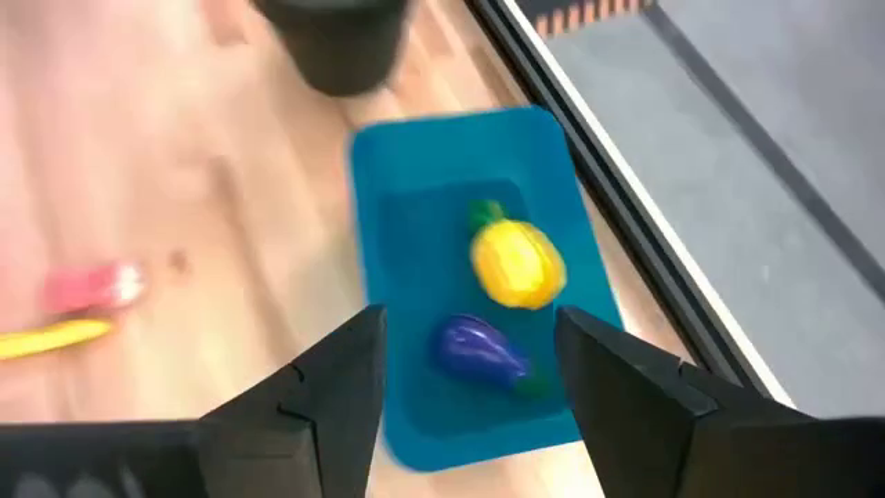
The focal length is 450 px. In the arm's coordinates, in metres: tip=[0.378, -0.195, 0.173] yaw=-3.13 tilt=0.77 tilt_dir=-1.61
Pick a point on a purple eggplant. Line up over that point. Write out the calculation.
Purple eggplant: pixel (474, 353)
Spot straight below the gripper: (444, 393)
Offset right in the image ≈ 0.017 m
Offset up in the image ≈ 0.020 m
Image right, in the arm's axes = (cos(yaw), sin(yaw)) = (cos(-3.13), sin(-3.13)) = (-1.000, -0.012)
Image up, in the arm's axes = (-sin(yaw), cos(yaw)) = (0.012, -1.000)
Move = offset right × image right + offset up × image up = 0.017 × (-1.000, -0.012) + 0.020 × (0.012, -1.000) = (-0.017, -0.020) m
New position = tip + move = (0.378, -0.195) + (-0.017, -0.020) = (0.361, -0.215) m
Distance to move = √((-0.017)² + (-0.020)²) = 0.026 m
Lined up already (within 0.02 m)? 0.026 ≥ 0.02, so no
